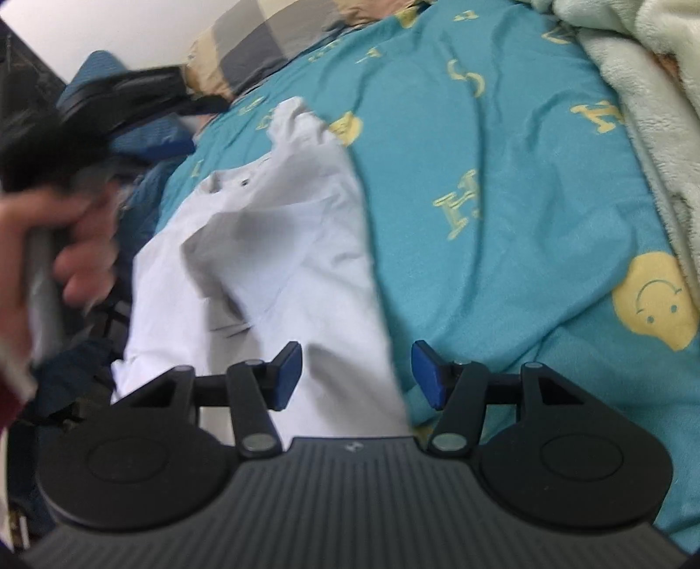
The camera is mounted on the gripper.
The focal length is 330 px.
### What's the distance to the teal bedsheet seen at (503, 175) from the camera position?
~229 millimetres

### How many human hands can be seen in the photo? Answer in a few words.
One hand

### From where this photo was taken, how far away is the point at (602, 138)?
~195 millimetres

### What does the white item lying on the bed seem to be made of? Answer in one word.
Fabric

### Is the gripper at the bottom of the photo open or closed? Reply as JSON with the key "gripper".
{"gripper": "open"}

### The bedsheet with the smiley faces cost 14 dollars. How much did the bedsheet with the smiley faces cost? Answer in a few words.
14 dollars

